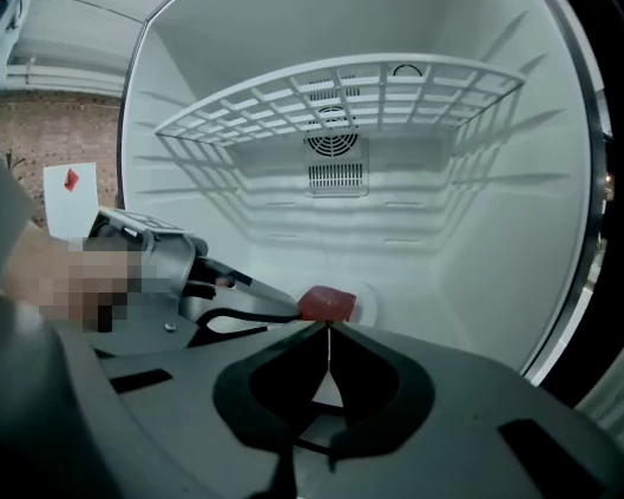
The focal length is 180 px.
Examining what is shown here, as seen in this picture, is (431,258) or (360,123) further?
(431,258)

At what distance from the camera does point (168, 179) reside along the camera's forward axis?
18.2 centimetres

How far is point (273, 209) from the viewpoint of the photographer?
12.45 inches

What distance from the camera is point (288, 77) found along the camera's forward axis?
0.301 feet

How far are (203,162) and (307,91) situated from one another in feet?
0.63

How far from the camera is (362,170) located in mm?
248

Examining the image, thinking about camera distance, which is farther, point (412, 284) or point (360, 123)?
point (412, 284)

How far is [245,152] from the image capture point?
0.946 feet

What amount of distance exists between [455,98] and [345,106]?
10.4 cm

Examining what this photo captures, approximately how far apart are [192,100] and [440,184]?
38.3 cm

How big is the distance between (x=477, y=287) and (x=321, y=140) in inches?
10.96

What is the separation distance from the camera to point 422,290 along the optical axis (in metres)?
0.25

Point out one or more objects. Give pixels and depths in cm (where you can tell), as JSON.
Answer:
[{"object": "fridge", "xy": [486, 208], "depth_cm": 12.2}, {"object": "round fan grille", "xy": [333, 146], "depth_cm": 24.0}, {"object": "wire rack", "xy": [333, 94]}, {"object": "dark seal band", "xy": [599, 170]}]

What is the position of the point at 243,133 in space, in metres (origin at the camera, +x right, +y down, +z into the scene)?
(-0.098, -0.157, 0.210)

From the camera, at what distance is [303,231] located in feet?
1.03

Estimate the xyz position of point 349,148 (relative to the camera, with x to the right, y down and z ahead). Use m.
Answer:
(0.054, -0.150, 0.234)

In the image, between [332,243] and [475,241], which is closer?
[475,241]

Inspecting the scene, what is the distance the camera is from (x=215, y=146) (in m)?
0.24
